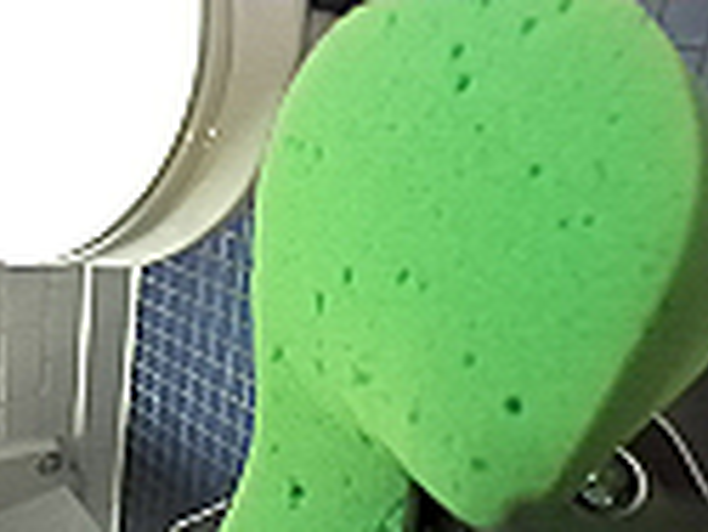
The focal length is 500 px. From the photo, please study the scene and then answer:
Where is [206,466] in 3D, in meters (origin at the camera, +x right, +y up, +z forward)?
(-0.311, -0.427, 1.053)

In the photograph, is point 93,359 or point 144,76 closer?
point 144,76

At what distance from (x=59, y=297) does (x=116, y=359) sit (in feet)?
0.658

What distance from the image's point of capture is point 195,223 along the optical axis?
388 mm

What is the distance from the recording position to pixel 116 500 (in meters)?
1.253

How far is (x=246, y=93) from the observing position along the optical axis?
32.3 centimetres

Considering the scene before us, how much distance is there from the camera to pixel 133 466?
1.222 m

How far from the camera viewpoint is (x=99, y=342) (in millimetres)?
1118

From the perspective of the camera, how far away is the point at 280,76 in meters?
0.333

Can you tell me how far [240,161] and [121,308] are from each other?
91.8cm

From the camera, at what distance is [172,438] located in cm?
111.4

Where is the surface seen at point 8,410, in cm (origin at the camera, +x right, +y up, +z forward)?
(-69.0, -28.9, 100.5)

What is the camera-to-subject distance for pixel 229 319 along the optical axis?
38.26 inches

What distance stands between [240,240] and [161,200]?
1.929 feet

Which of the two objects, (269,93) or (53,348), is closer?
(269,93)

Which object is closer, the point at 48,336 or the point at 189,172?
the point at 189,172

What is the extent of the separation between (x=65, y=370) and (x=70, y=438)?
17.0 cm

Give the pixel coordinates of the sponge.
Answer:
(478,240)
